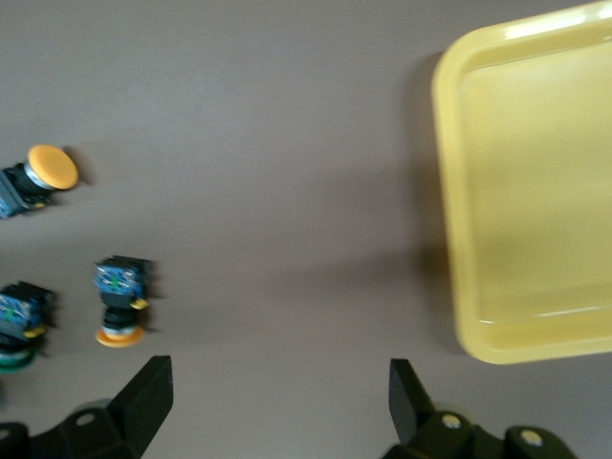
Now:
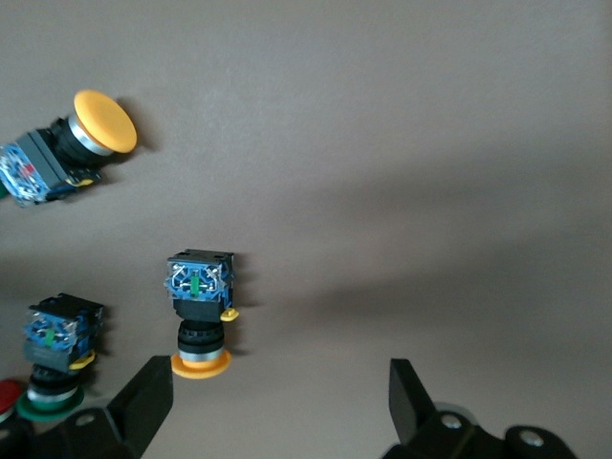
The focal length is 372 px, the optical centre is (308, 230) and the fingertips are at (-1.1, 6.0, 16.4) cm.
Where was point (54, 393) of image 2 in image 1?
[11, 353]
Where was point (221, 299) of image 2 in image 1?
[134, 294]
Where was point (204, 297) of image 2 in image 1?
[122, 291]
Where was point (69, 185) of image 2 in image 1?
[25, 208]
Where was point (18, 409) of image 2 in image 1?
out of view
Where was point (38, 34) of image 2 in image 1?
[5, 97]
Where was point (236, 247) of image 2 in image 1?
[150, 256]
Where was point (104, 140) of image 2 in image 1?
[49, 181]
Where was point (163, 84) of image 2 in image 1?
[97, 139]
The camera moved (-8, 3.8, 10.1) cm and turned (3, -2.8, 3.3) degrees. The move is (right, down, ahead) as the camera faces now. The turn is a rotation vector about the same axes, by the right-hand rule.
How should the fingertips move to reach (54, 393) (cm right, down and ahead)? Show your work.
Same point in image 1: (11, 353)
Lens distortion: small, but there's too little parallax to triangulate reliably
Estimated depth ≈ 24.8 cm
Right of the camera ≈ -17.2 cm
Down from the camera ≈ 11.0 cm
From the fingertips = (right, down, depth) − fingertips = (-17.2, 11.0, 24.8) − (-1.1, 6.0, 16.4) = (-16.1, 5.0, 8.4) cm
Between the fingers? no
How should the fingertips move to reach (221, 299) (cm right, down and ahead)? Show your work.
Same point in image 1: (134, 294)
Lens distortion: small
Without the rotation = (134, 294) rotated by (-3, 2.8, -3.3) degrees = (158, 322)
Shift in x = 158 − 221 = -63 px
Pixels from centre = 158 − 308 = -150 px
Depth = (focal length × move right − pixels from centre × move ahead) / shift = (372 × (-8) − (-150) × 10.1) / (-63) = (-2976 − (-1515)) / (-63) = -1461 / (-63) = 23.2 cm
Right of the camera = (x − centre x) × depth / focal length = (221 − 308) × 23.2 / 372 = -5.4 cm
Down from the camera = (y − centre y) × depth / focal length = (299 − 230) × 23.2 / 372 = 4.3 cm
From the fingertips = (right, down, depth) − fingertips = (-5.4, 4.3, 23.2) − (-1.1, 6.0, 16.4) = (-4.3, -1.7, 6.8) cm
Between the fingers? no
